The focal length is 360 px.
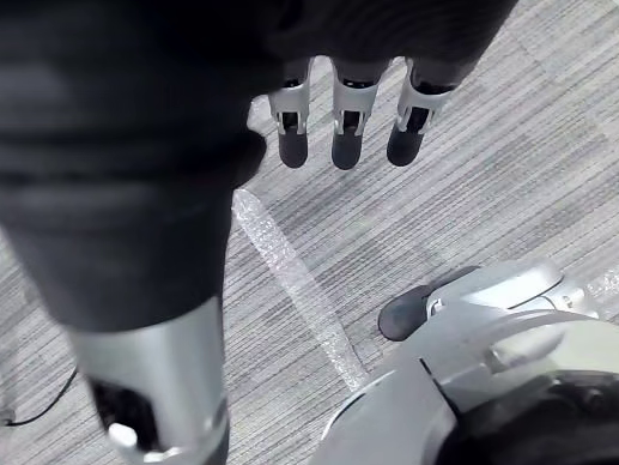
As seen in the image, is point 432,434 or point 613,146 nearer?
point 432,434

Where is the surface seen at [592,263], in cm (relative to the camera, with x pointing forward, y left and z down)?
(55.1, -42.0, 4.5)

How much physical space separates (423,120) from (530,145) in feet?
1.71

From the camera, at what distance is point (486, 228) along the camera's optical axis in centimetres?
57.6

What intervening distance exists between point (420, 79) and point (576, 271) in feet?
1.88

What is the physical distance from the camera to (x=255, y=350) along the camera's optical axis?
0.64 metres

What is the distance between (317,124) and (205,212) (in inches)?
23.99

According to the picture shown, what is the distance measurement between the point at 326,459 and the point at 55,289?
0.265 feet

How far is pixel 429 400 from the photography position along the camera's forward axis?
91mm

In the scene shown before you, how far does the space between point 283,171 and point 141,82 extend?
60.3cm

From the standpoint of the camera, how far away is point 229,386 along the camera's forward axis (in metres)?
0.64

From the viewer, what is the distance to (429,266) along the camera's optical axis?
23.15 inches

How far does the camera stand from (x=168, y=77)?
47 millimetres

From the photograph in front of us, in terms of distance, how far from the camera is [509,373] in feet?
0.28

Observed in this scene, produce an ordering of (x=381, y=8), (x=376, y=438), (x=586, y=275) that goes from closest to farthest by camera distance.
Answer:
(x=381, y=8) < (x=376, y=438) < (x=586, y=275)

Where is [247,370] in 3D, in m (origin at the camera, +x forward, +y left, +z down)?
(0.636, 0.110, 0.245)

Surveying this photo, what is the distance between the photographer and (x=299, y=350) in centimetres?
62.1

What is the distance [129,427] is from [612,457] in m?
0.09

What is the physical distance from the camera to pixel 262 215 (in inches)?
25.39

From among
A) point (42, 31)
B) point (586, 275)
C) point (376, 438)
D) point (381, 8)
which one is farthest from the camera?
point (586, 275)

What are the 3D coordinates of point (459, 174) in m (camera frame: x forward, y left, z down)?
(0.588, -0.240, -0.093)

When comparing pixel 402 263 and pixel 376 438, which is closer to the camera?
pixel 376 438

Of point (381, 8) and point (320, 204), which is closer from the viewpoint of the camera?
point (381, 8)
